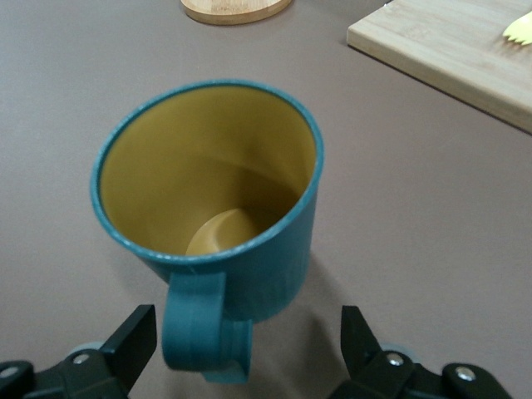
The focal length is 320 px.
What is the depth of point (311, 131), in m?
0.120
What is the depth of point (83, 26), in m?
0.377
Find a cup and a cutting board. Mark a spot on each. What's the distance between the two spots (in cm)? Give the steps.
Cup: pixel (205, 178), depth ≈ 17.6 cm
Cutting board: pixel (447, 43), depth ≈ 27.8 cm
Difference in the image plane ≈ 22.8 cm
Depth difference = 27.8 − 17.6 = 10.2 cm
Straight-line distance = √(difference in the image plane² + depth difference²) = √(22.8² + 10.2²) = 25.0 cm
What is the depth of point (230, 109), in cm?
14.4
